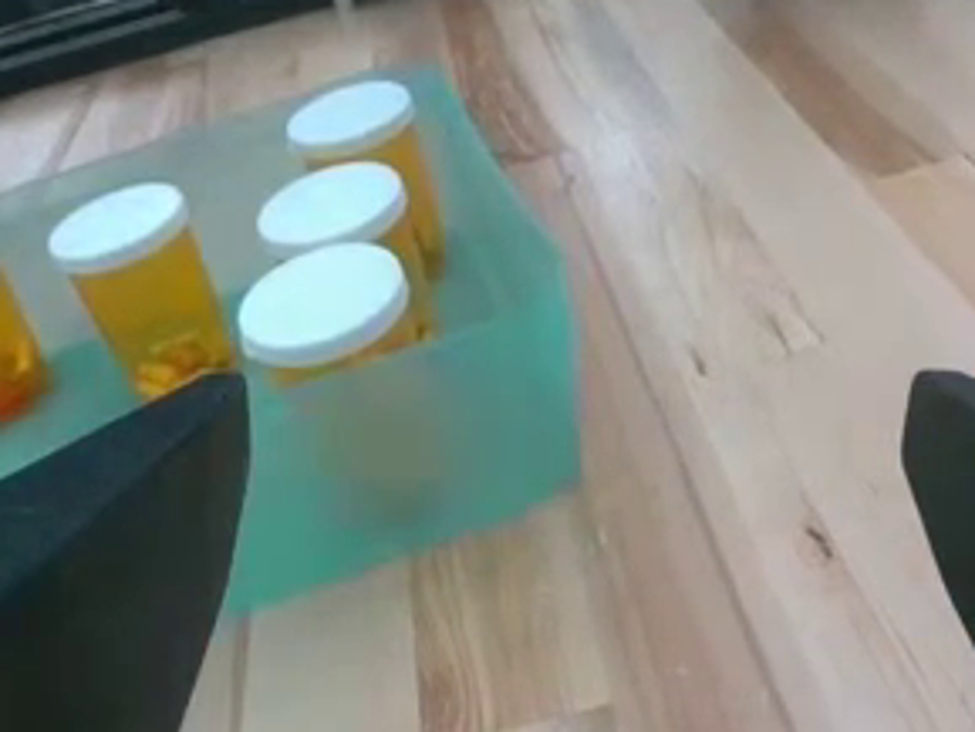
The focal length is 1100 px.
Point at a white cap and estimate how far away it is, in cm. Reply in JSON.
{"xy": [325, 301], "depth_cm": 27.4}
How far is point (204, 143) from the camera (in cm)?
39.2
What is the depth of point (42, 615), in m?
0.067
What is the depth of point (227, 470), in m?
0.098
